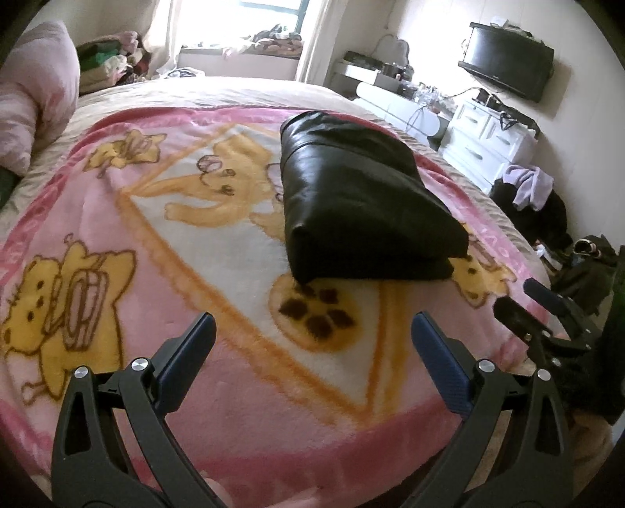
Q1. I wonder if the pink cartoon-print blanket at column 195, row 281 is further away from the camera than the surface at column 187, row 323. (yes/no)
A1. Yes

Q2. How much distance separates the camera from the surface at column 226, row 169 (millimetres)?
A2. Roughly 366 mm.

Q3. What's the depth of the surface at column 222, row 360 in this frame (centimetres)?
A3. I'd estimate 16.0 cm.

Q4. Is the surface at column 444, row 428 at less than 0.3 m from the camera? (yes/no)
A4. Yes

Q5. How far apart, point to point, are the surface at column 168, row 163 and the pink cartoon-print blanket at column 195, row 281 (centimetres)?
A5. ~27.3 cm

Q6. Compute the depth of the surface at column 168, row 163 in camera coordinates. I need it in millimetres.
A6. 350 mm or so.

